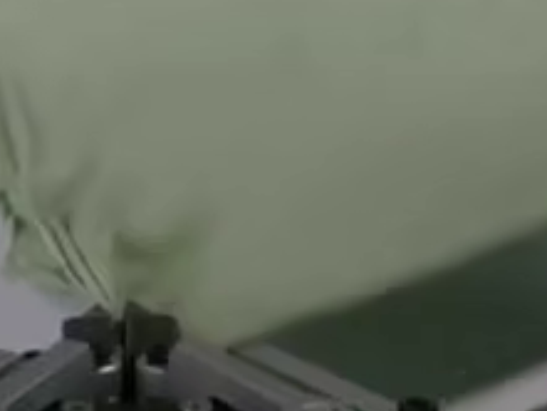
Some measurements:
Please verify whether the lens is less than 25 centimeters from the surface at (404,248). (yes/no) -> No
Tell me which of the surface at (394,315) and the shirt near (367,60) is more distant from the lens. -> shirt near (367,60)
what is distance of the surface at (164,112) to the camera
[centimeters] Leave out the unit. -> 40.4
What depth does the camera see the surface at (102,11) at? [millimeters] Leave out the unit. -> 462
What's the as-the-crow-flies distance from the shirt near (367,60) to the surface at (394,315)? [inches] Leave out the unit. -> 5.7
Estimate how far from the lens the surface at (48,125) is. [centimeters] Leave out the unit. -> 39.7
